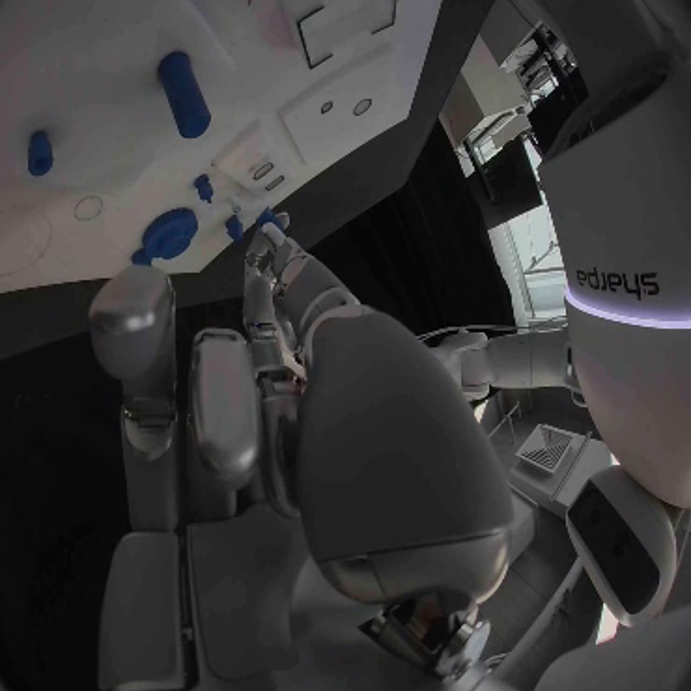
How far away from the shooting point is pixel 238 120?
0.153 m

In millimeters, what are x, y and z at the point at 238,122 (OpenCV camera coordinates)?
(-80, -142, 154)

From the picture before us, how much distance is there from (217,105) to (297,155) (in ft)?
0.443

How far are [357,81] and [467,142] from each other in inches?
64.23

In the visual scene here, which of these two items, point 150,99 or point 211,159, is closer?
point 150,99

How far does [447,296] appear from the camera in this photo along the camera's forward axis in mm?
1494

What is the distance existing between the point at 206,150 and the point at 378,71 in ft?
0.533

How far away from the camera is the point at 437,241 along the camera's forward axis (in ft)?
4.747

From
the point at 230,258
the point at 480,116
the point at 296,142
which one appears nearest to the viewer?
the point at 296,142

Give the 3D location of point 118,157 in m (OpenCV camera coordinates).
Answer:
(-0.130, -0.090, 0.091)

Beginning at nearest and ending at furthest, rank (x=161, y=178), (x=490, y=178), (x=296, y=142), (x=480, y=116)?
(x=161, y=178), (x=296, y=142), (x=480, y=116), (x=490, y=178)

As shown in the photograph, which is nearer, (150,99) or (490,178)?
(150,99)

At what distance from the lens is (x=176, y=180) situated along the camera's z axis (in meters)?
0.161

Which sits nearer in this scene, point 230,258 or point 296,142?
point 296,142

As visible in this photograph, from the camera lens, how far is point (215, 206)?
0.239 metres

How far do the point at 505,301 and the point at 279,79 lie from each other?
1691 millimetres

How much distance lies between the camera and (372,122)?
26.3cm

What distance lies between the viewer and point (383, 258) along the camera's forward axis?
4.724 ft

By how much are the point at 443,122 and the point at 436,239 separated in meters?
0.668

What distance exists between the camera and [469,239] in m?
1.413

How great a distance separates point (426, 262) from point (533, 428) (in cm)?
266.9

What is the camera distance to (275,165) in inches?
9.09

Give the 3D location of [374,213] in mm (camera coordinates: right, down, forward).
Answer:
(187, -640, 1444)
